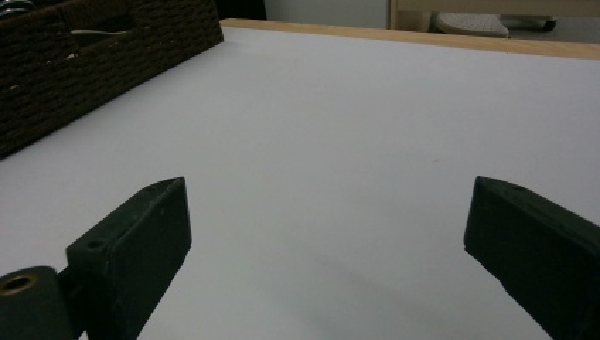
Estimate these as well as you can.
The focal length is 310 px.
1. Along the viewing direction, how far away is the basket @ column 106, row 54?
About 39.6 cm.
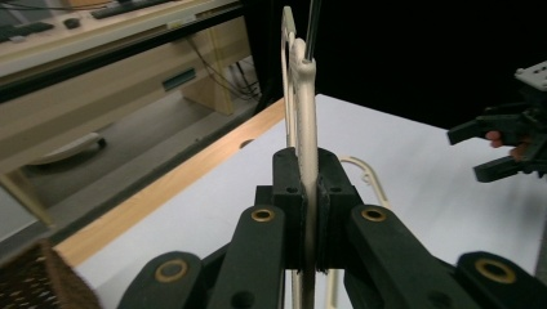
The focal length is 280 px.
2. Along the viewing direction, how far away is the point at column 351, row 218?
About 6.9 cm.
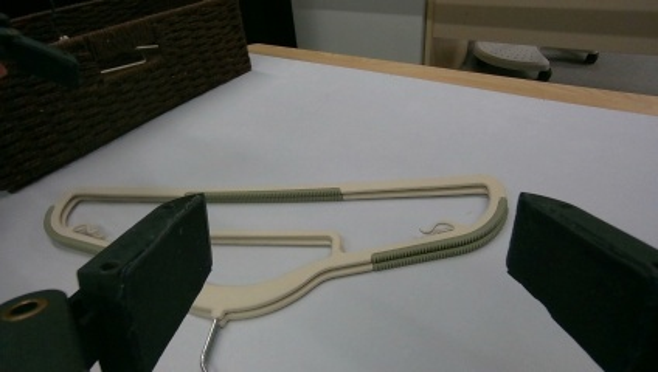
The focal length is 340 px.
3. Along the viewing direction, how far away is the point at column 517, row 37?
About 126.0 cm.
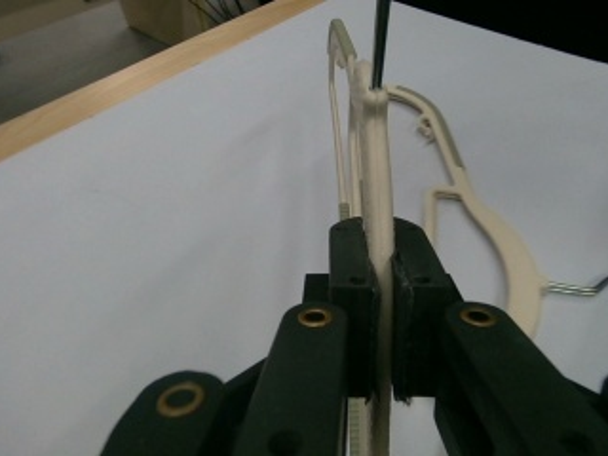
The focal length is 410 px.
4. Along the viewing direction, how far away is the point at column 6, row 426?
About 21.4 cm.
